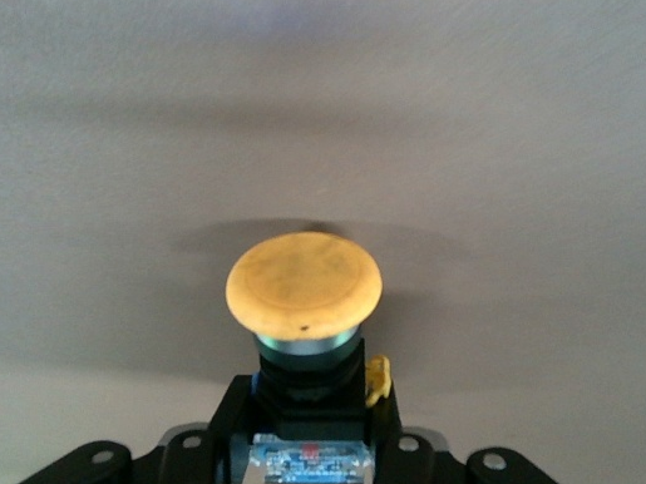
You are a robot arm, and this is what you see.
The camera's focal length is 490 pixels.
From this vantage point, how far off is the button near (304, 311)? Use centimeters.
around 11.4 cm
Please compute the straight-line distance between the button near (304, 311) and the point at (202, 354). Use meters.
around 0.073 m
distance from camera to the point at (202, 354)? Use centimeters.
around 17.2 cm
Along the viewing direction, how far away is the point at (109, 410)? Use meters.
around 0.192 m
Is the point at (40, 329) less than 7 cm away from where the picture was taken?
no
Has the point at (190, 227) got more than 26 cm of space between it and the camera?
no
